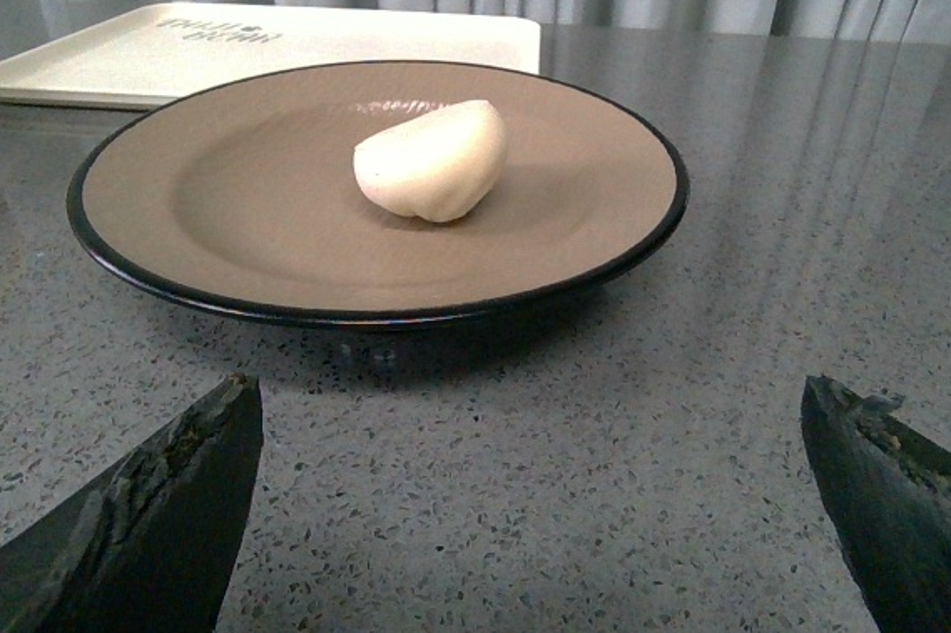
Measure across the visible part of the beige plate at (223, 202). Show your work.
Physical size ~ 20.5 cm
Edge pixels: (69, 194), (686, 194)
Apparent size = 686 - 69 = 617 px
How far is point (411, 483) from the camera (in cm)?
17.9
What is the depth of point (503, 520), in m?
0.169
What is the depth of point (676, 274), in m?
0.272
